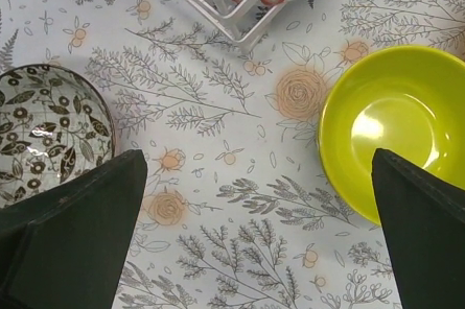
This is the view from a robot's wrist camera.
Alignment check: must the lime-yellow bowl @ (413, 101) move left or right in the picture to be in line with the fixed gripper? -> left
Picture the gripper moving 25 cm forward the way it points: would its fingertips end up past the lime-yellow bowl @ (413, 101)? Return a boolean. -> true
